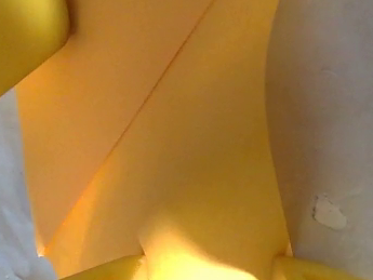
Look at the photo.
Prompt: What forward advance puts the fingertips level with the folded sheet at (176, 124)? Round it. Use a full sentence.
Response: The forward offset of the folded sheet at (176, 124) from the gripper's fingertips along the approach axis is 2 centimeters.

